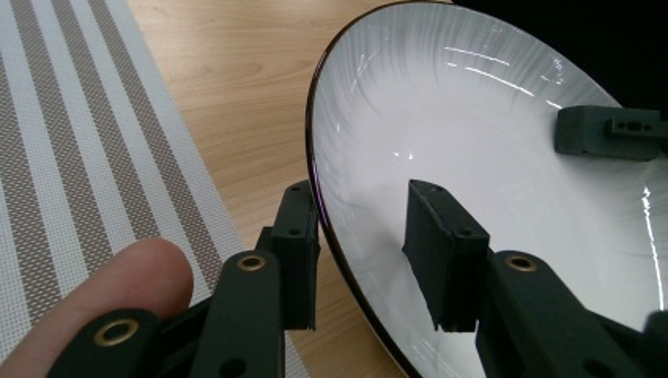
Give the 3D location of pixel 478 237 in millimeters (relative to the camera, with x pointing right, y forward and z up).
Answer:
(31, 72, -10)

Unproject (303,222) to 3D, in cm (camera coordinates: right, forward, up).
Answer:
(-0.7, 7.9, -0.8)

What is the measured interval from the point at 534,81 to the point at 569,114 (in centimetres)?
2.7

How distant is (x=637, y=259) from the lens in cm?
16.5

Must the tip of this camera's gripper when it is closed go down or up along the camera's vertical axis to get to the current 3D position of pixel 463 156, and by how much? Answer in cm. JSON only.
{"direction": "up", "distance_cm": 2.2}

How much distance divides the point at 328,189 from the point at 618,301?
14.7cm

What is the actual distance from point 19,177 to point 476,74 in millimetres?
239

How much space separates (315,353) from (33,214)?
15.1 centimetres

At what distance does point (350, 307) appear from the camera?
191 millimetres

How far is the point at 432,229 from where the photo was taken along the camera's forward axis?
83mm

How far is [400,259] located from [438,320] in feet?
0.11

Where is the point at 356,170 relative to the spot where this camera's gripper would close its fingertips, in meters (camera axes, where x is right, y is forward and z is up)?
(-0.002, 0.013, 0.013)

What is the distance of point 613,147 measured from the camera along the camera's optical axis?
0.16 metres

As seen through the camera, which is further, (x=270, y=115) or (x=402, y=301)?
(x=270, y=115)

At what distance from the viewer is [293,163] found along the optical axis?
0.775ft

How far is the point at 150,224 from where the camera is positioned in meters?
0.18

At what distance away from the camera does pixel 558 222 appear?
0.546ft

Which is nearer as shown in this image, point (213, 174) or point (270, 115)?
point (213, 174)

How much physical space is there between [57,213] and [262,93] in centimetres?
15.4

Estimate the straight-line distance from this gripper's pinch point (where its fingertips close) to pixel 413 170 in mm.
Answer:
47

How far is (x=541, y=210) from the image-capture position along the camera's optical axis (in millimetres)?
167

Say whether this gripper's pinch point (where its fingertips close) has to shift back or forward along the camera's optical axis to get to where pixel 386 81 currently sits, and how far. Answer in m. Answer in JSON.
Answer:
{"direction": "forward", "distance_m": 0.049}

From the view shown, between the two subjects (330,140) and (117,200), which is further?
(117,200)

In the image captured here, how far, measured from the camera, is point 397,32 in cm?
16.2

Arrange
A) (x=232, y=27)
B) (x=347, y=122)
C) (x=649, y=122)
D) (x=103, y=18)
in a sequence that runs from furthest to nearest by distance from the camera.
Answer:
1. (x=232, y=27)
2. (x=103, y=18)
3. (x=649, y=122)
4. (x=347, y=122)

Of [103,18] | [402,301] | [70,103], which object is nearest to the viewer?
[402,301]

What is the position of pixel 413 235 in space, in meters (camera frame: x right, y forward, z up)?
(0.023, 0.097, -0.013)
